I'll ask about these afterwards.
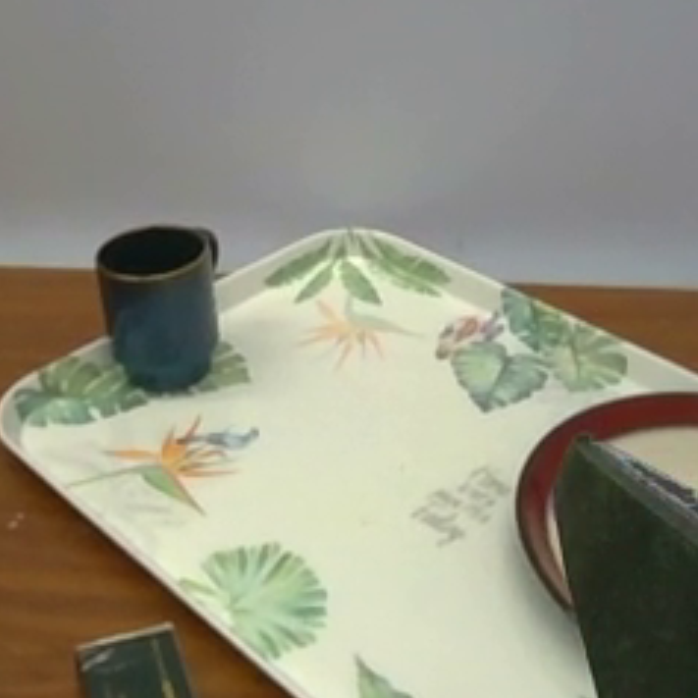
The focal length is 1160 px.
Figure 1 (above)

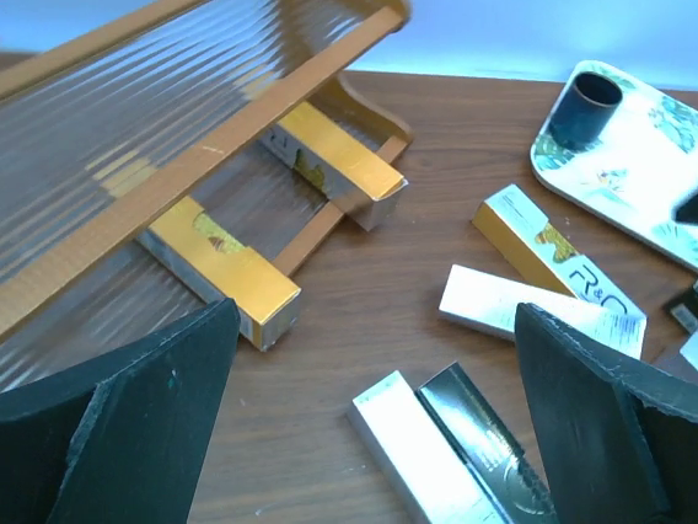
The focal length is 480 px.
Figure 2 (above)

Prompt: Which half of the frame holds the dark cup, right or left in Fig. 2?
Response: Right

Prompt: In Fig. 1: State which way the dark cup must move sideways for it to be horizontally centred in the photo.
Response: Right

